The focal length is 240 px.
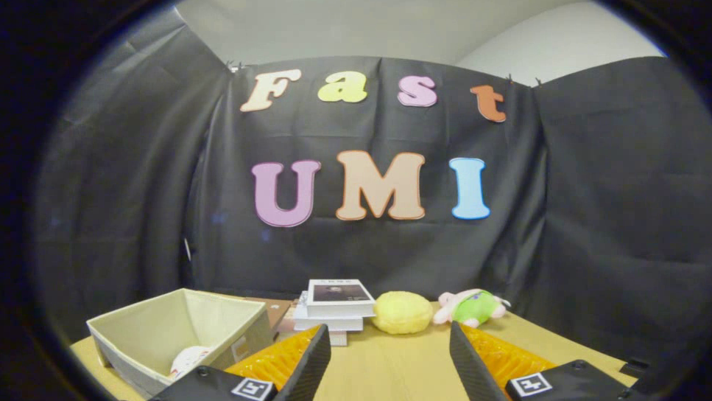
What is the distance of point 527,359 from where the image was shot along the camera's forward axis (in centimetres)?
6.4

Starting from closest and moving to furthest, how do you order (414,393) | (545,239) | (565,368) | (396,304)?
(565,368) < (414,393) < (396,304) < (545,239)

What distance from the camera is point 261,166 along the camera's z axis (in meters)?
0.956

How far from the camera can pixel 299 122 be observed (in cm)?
97.4

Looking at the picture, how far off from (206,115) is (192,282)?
897 millimetres

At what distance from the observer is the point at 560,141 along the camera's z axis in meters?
0.771

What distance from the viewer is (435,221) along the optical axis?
91.2cm

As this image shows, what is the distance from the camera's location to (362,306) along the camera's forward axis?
506 mm

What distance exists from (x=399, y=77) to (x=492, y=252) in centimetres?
100.6

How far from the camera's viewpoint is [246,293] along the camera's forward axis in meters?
0.882

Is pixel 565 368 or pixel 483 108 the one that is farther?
pixel 483 108

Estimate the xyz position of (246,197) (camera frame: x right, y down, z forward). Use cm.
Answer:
(-45.7, -3.0, 93.6)

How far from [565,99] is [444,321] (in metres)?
1.206

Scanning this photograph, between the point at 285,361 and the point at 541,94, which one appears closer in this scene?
the point at 285,361

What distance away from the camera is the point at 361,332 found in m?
0.527

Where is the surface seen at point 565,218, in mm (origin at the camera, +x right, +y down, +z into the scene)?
(864, 47, 725)

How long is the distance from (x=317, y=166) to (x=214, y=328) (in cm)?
74.9

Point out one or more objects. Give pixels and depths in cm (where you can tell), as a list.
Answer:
- plush (472,307): 49.4 cm
- yellow toy (401,313): 51.3 cm
- open box (159,336)
